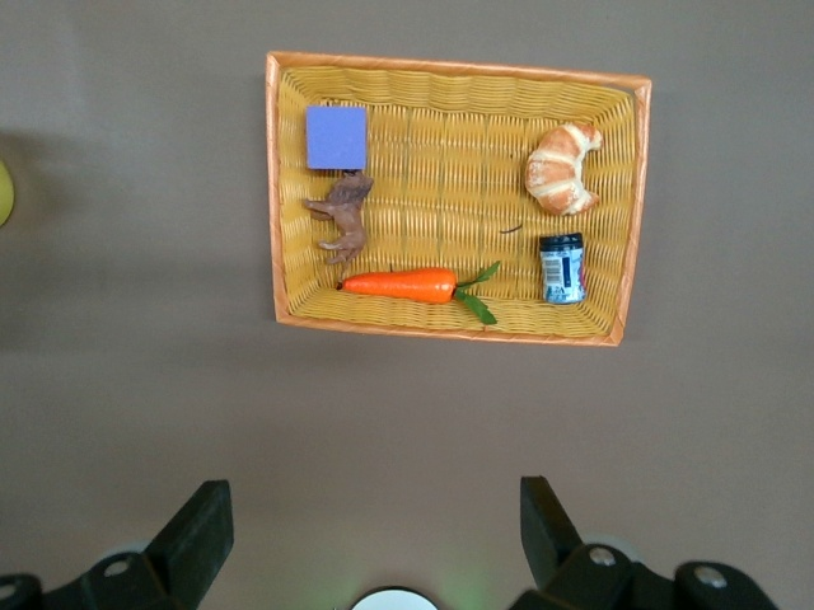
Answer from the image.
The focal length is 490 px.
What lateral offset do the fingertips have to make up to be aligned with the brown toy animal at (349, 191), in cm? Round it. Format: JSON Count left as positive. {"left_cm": 5}
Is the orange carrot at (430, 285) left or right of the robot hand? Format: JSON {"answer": "right"}
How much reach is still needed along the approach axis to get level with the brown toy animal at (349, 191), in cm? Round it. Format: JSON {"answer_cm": 39}
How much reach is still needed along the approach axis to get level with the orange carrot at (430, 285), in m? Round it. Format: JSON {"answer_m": 0.40}
